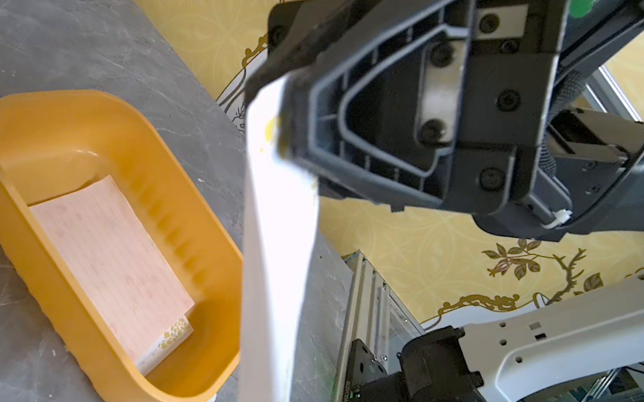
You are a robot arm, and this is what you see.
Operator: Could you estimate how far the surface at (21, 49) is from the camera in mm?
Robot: From the lens, the surface at (21, 49) is about 351 mm away.
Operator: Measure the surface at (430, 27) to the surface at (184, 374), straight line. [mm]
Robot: A string stretched from the surface at (430, 27) to the surface at (184, 374) would measure 277 mm.
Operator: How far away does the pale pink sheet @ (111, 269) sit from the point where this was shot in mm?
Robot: Looking through the camera, the pale pink sheet @ (111, 269) is about 294 mm away.
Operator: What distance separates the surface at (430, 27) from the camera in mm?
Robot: The distance from the camera to the surface at (430, 27) is 124 mm.
